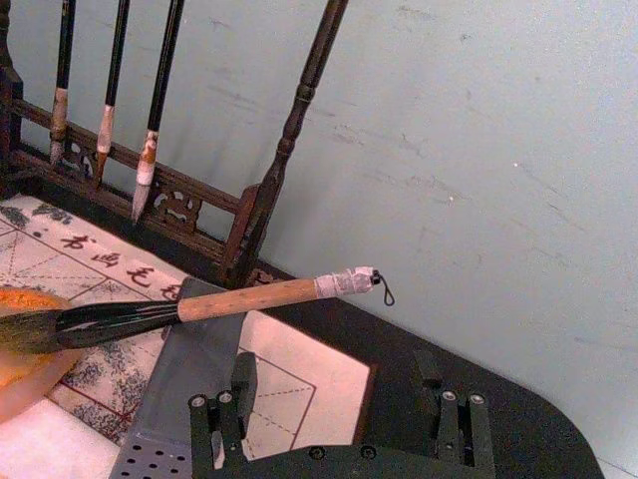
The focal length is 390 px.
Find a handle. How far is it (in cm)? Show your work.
Position in the image: (351, 281)
Edges: (179, 313), (373, 277)
Apparent size = √((373 - 179)² + (313 - 277)²) = 197 px
Real size ≈ 11.7 cm
Depth = focal length × real size / apparent size = 390 × 11.7 / 197 = 23.2 cm
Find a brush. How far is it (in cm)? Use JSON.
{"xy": [147, 159], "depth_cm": 30.2}
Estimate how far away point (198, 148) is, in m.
0.438
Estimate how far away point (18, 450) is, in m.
0.205
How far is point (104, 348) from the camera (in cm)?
27.5
